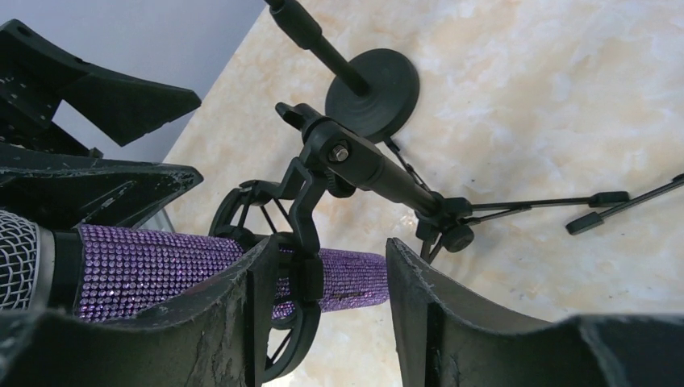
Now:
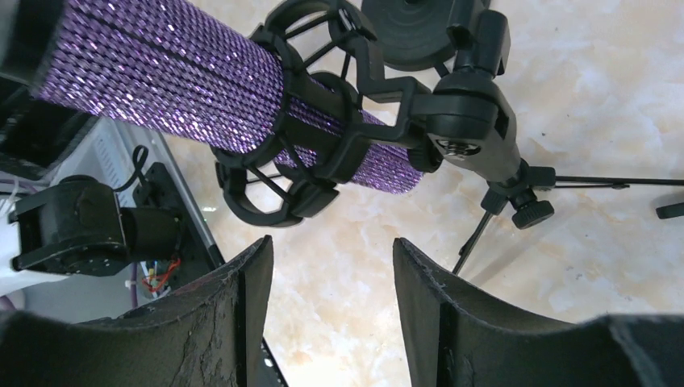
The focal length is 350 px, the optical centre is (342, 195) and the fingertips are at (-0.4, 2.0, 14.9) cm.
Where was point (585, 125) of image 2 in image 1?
[502, 169]
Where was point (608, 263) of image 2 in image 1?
[542, 281]
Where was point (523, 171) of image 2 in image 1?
[439, 202]
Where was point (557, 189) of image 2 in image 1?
[487, 220]
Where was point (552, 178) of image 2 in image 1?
[466, 206]
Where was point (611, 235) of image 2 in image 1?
[539, 256]
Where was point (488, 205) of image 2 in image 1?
[422, 235]
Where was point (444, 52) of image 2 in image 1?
[390, 127]
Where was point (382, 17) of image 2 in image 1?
[340, 108]
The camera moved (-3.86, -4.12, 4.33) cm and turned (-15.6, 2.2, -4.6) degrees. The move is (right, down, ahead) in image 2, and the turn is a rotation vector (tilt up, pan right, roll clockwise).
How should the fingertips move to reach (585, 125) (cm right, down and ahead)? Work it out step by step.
Match in image 1: (502, 169)
Lens distortion: small
Without the rotation = (502, 169) rotated by (15.6, -2.2, 4.6) degrees = (500, 83)
Shift in x = 500 - 585 = -85 px
Pixels from centre = 500 - 342 = 158 px
Depth = (focal length · move right - pixels from centre · move ahead) / shift = (350 · (-3.86) - 158 · 4.33) / (-85) = (-1351 - 684.14) / (-85) = -2035.14 / (-85) = 23.9 cm
Right of the camera ≈ 16.8 cm
Down from the camera ≈ -4.9 cm
From the fingertips = (right, down, depth) - fingertips = (16.8, -4.9, 23.9) - (-0.4, 2.0, 14.9) = (17.2, -6.9, 9.0) cm
If I closed now, would that point be between the fingertips? no
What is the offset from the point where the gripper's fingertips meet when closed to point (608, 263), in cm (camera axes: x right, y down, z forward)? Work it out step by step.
Match in image 1: (542, 281)
Lens distortion: small
Without the rotation = (542, 281) rotated by (15.6, -2.2, 4.6) degrees = (515, 198)
Shift in x = 515 - 608 = -93 px
Pixels from centre = 515 - 342 = 173 px
Depth = (focal length · move right - pixels from centre · move ahead) / shift = (350 · (-3.86) - 173 · 4.33) / (-93) = (-1351 - 749.09) / (-93) = -2100.09 / (-93) = 22.6 cm
Right of the camera ≈ 17.5 cm
Down from the camera ≈ 4.4 cm
From the fingertips = (right, down, depth) - fingertips = (17.5, 4.4, 22.6) - (-0.4, 2.0, 14.9) = (17.9, 2.4, 7.7) cm
If I closed now, would that point be between the fingertips? no
